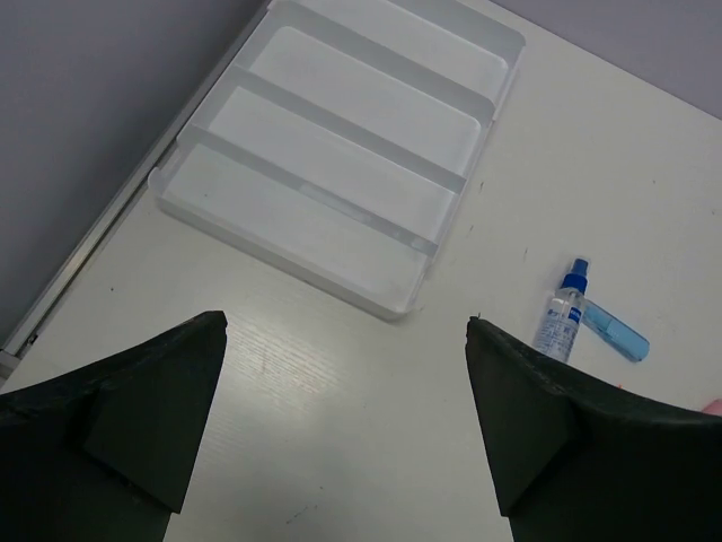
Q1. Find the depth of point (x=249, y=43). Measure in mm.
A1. Approximately 458 millimeters

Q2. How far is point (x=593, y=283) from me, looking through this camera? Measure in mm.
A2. Approximately 472 millimeters

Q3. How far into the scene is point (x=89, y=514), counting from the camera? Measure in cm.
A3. Approximately 7.9 centimeters

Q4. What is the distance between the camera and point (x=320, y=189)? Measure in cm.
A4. Approximately 44.7 centimeters

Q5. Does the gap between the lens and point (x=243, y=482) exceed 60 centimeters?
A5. No

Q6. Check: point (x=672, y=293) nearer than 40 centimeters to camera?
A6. No

